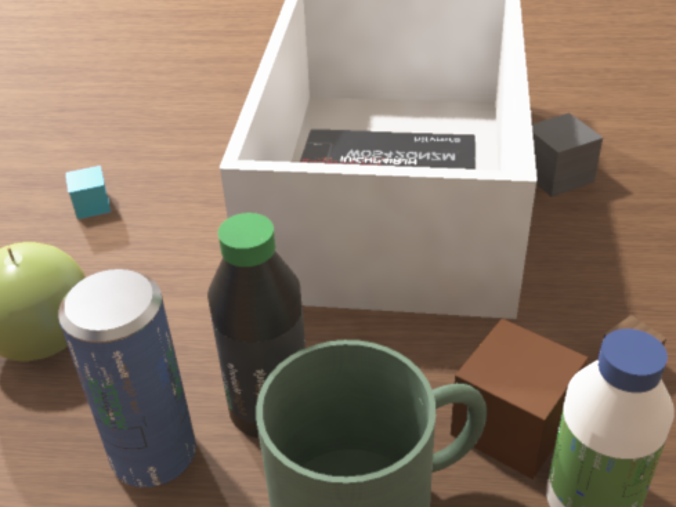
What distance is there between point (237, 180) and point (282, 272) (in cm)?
10.7

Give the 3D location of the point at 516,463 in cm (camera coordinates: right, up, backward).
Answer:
(10.5, -12.4, -49.9)

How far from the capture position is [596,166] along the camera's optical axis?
2.317ft

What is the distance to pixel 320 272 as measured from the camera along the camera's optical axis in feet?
1.943

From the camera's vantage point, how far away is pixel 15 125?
0.822 m

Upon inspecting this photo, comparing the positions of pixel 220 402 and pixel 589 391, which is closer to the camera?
pixel 589 391

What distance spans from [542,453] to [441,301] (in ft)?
0.461

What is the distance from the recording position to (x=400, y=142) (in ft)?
2.058

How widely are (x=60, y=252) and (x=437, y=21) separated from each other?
402 millimetres

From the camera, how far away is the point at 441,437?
20.59 inches

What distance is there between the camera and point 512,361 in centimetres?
49.4

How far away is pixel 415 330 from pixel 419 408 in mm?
149

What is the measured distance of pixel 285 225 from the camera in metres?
0.568

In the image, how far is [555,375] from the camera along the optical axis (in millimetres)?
485

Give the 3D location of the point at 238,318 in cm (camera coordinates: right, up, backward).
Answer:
(-5.4, -3.6, -46.0)

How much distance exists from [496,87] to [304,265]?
0.323 meters

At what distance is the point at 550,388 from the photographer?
477 millimetres

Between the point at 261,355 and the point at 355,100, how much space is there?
414 mm

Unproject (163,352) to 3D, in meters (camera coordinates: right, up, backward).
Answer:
(-0.092, -0.053, -0.445)
